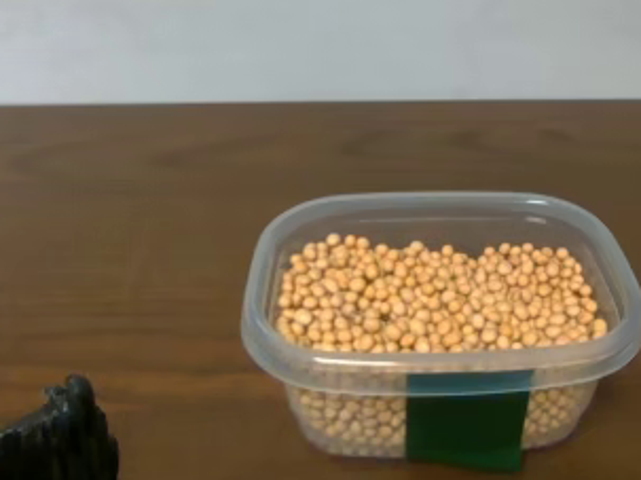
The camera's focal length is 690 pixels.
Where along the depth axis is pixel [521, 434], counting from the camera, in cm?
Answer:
27.0
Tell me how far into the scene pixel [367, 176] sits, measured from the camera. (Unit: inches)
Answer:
19.8
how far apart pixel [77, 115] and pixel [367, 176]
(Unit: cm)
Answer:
28.0
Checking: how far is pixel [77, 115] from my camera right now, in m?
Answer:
0.631
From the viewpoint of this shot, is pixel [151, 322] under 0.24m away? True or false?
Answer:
false
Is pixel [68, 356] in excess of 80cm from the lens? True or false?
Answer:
false
